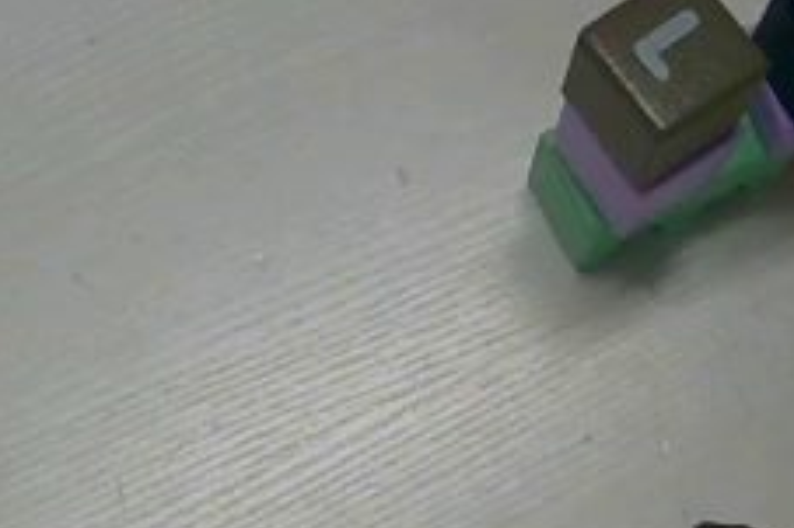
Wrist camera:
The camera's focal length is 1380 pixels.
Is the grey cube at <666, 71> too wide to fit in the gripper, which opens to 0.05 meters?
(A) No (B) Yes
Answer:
A
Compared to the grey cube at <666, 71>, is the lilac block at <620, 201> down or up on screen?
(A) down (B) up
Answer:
A
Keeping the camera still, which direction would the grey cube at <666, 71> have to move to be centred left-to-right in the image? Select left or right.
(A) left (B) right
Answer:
A
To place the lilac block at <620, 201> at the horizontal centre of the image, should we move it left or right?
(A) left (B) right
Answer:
A
